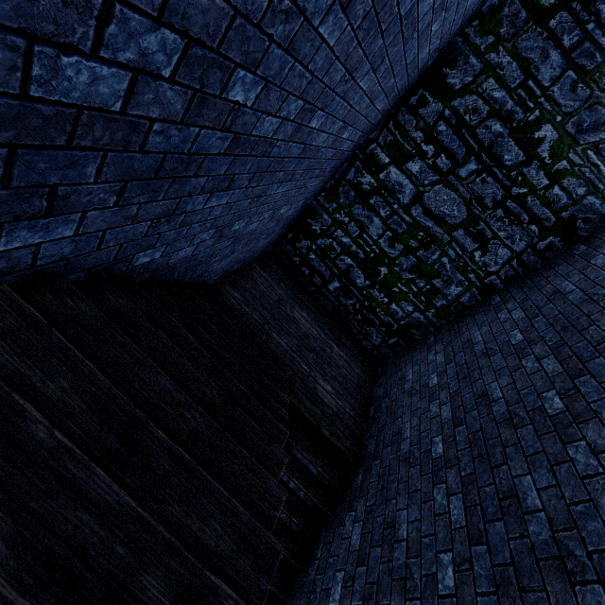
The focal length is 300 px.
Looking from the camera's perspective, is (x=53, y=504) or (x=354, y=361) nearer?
(x=53, y=504)

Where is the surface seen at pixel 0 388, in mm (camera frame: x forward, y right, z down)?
(1038, -1036, 294)

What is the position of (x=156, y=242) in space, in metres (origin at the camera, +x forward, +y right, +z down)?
(2.46, -1.19, -0.49)

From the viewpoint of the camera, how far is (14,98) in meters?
0.95

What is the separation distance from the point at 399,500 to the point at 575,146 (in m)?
6.08

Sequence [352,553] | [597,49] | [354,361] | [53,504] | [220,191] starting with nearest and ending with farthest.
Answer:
[53,504]
[220,191]
[352,553]
[597,49]
[354,361]

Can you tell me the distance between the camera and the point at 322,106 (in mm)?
2895

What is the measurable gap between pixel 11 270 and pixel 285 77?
1.96m

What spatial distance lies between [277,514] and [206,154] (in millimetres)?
2297

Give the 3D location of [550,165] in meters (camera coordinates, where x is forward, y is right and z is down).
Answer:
(5.10, 4.18, -2.30)

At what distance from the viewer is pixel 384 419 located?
5664 mm

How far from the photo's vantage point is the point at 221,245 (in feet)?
13.0

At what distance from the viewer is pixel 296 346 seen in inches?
234

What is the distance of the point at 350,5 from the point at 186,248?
231cm

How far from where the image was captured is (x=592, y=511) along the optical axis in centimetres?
243

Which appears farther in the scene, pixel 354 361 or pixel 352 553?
pixel 354 361

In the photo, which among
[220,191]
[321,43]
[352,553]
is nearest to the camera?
[321,43]

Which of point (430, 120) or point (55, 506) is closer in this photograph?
point (55, 506)

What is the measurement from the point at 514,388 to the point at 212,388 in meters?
3.89

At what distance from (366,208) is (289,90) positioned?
4413 mm

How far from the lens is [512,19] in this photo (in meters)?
4.57

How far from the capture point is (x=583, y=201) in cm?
514

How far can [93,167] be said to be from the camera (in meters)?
1.39
